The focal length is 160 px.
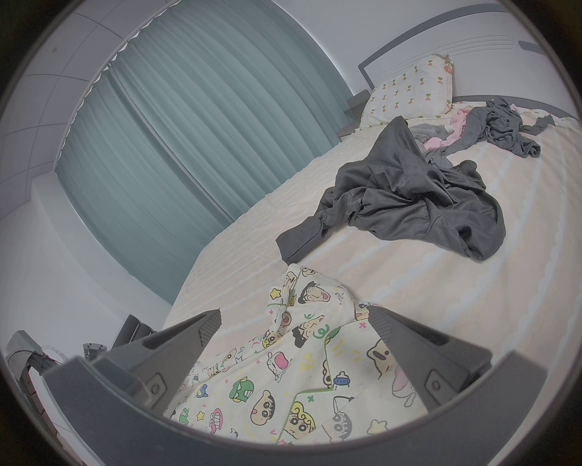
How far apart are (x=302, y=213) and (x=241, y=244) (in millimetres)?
338

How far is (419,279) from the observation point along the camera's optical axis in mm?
163

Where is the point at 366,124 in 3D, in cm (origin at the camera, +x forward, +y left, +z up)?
(87.3, -51.8, 73.8)

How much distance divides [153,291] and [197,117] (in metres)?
2.24

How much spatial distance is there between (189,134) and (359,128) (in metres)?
1.38

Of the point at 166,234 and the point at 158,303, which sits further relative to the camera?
the point at 158,303

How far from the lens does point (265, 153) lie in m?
1.27

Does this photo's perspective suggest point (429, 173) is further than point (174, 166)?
No

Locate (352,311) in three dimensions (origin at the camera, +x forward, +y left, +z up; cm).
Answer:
(17.2, -7.5, -9.4)

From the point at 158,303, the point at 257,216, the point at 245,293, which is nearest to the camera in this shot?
the point at 245,293

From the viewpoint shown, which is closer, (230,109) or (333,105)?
(230,109)

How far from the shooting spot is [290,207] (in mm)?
649

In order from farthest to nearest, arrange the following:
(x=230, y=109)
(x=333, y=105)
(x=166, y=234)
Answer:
(x=166, y=234) → (x=333, y=105) → (x=230, y=109)

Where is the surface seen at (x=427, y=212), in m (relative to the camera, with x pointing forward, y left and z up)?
(0.194, -0.211, 0.032)

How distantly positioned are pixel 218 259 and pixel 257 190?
821 millimetres

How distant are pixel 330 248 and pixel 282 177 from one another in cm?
120.5

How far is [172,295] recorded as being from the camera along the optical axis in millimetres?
1823

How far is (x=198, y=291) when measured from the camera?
2.062 feet

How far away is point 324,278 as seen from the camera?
0.848ft

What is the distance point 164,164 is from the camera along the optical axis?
1.13 meters

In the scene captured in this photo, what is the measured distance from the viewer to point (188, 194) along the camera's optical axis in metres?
1.31

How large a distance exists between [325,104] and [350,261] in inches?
63.29

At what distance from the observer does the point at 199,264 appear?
971 millimetres
